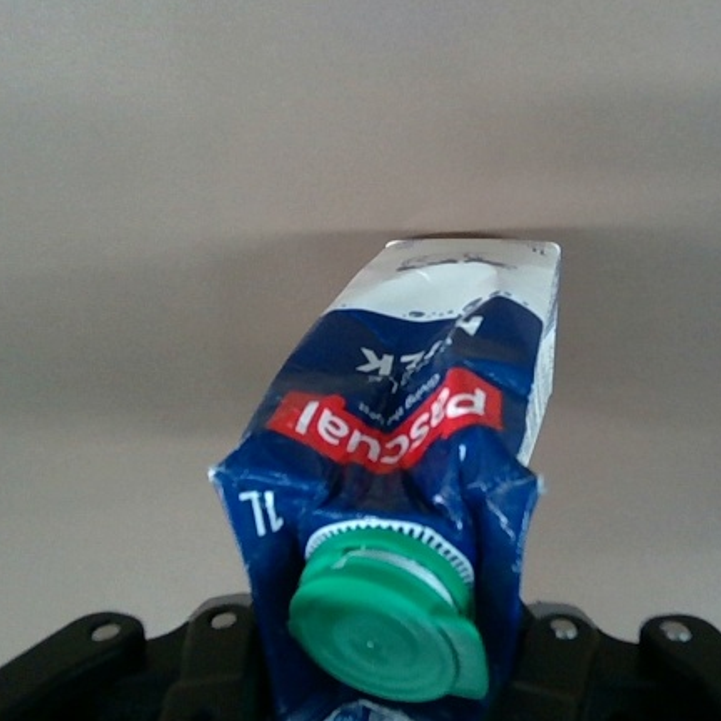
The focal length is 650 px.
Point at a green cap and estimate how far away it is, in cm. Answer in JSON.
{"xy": [381, 608], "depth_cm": 10.1}
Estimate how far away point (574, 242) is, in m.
0.301
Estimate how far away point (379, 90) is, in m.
0.270
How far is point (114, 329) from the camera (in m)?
0.315
